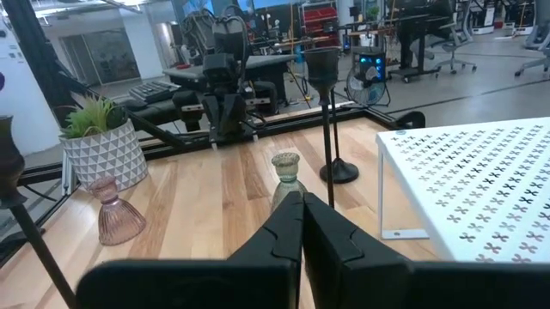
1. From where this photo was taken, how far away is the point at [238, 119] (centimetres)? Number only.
53.2
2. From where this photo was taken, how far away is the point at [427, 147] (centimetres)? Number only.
25.5
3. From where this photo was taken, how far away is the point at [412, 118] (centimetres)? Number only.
63.6
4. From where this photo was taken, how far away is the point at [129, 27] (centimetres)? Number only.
410.6
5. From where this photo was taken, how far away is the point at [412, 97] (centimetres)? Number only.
370.8
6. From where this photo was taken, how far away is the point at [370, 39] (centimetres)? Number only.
467.5
